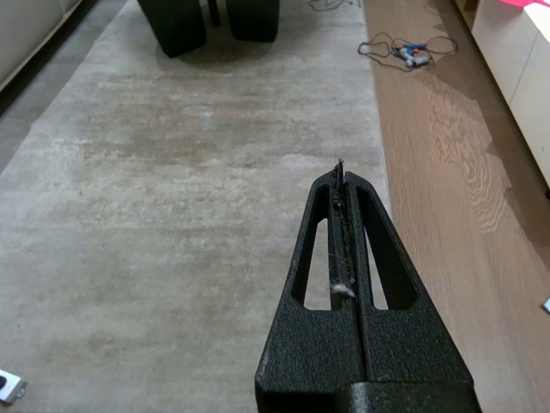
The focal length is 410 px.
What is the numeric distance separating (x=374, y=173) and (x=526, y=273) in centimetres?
56.5

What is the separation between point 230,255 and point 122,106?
96.6 centimetres

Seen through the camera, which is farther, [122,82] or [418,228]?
[122,82]

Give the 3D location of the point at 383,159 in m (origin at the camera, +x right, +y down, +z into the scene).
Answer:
(0.400, -0.171, 1.458)

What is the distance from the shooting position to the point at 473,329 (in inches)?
40.19

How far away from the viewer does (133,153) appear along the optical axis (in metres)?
1.596

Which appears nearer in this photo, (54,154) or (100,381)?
(100,381)

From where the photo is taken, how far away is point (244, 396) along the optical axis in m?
0.975

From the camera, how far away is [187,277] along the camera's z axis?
1.212 metres

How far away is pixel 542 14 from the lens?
1274mm

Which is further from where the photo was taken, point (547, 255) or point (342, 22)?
point (342, 22)

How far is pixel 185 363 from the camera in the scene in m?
1.050

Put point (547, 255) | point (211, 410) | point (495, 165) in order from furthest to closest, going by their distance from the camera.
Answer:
point (495, 165) > point (547, 255) > point (211, 410)

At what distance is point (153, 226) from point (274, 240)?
1.323 ft

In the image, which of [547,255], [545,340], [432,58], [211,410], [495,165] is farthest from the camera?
[432,58]

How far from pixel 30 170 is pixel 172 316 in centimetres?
89.5

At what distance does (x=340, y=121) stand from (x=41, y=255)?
1.153m

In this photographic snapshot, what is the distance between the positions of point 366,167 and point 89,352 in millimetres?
1016

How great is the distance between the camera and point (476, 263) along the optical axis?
114.5cm

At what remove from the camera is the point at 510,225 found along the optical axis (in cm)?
122.0

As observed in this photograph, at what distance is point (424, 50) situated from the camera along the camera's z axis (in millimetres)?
1931

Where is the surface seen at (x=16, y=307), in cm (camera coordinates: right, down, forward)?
(-73.3, 28.9, 120.1)

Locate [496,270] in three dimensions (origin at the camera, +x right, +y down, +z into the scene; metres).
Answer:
(0.645, 0.186, 1.122)
